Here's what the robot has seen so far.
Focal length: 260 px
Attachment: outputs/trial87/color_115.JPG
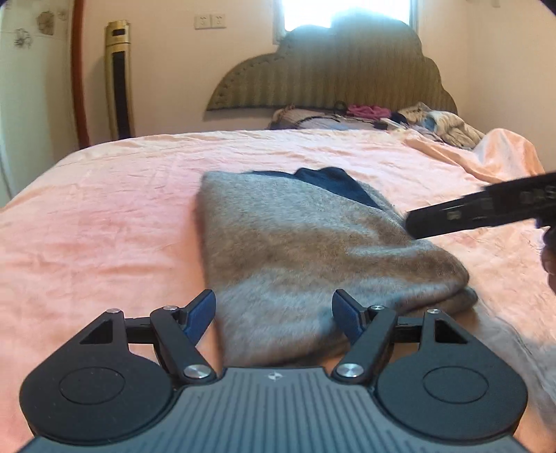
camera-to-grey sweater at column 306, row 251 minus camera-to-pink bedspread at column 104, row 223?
-6.9 centimeters
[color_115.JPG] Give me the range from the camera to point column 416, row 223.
12.0 centimeters
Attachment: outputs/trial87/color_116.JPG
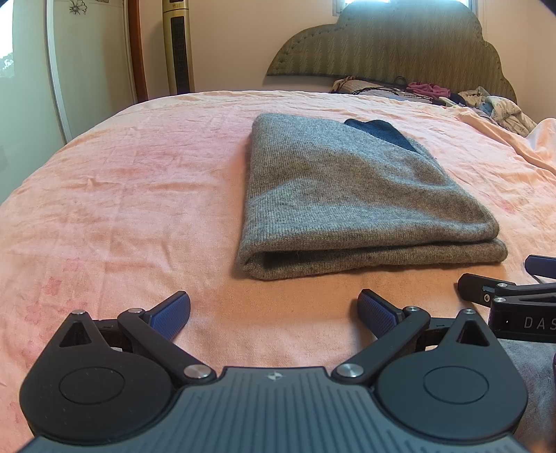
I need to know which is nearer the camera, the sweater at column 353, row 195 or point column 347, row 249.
point column 347, row 249
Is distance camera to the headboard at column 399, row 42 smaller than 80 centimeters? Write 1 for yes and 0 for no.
0
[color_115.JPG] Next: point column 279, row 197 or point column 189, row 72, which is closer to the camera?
point column 279, row 197
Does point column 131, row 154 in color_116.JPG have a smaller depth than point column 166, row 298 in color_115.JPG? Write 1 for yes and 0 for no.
0
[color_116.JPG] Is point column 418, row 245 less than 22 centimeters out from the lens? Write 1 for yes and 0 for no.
1
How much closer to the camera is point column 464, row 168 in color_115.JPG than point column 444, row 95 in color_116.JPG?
52.5 centimeters
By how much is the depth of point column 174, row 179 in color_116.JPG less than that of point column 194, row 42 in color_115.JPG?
77.8 centimeters
